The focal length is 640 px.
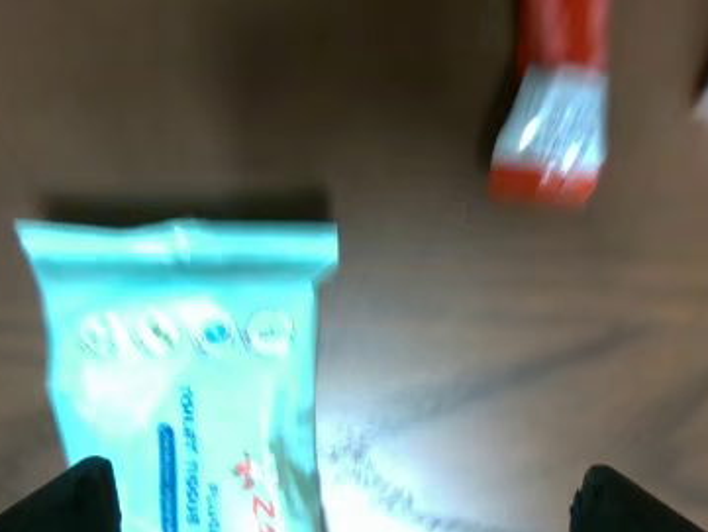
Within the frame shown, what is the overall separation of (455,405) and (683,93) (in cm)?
11.6

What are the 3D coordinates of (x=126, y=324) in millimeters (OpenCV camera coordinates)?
(-62, 16, 173)

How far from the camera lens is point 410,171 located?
19.0 cm

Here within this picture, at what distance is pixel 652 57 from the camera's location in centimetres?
18.8

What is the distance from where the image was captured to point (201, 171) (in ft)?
0.617

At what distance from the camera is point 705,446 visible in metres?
0.203

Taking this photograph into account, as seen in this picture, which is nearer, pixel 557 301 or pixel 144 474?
pixel 144 474

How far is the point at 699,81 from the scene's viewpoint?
18.9 cm

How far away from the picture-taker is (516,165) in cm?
18.3

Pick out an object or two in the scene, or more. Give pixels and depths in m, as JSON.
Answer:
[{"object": "red stick pack", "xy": [559, 55], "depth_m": 0.178}]

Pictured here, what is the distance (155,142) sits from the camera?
18.7cm

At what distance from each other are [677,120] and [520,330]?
7.8 cm

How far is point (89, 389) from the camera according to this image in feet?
0.574

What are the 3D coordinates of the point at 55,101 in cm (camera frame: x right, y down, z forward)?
(-8.7, -4.8, 18.4)

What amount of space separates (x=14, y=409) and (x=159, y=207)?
0.078 metres

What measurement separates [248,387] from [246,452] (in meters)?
0.019

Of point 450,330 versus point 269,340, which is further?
point 450,330
